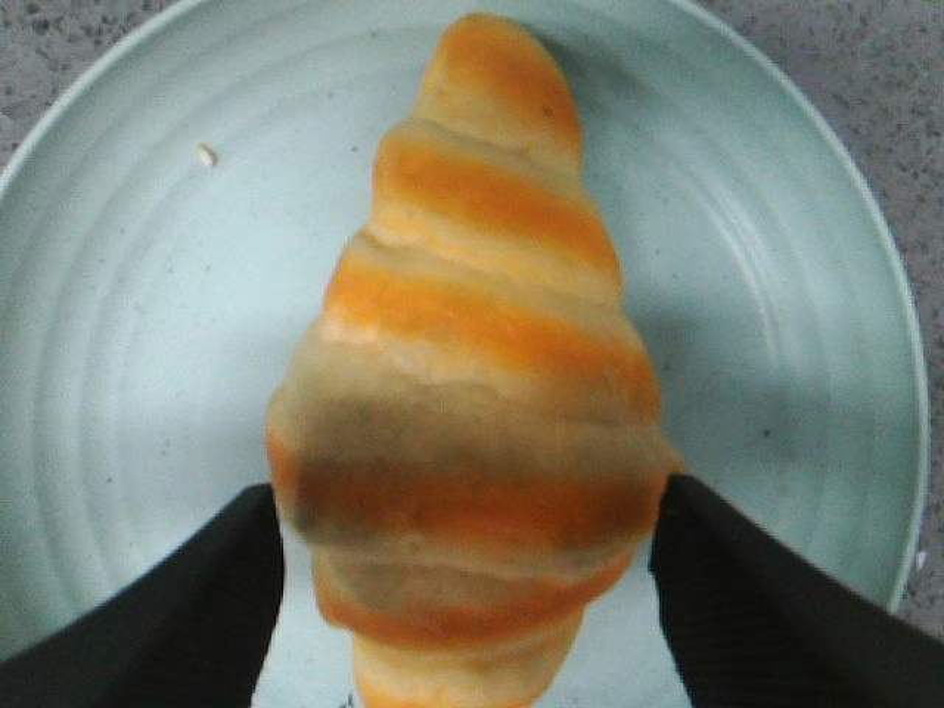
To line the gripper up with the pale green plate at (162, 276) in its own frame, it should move 68 mm to the left and 28 mm up.
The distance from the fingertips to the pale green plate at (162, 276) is 91 mm.
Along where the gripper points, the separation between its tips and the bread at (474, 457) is 8 mm.
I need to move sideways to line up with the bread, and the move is 1 mm to the left.
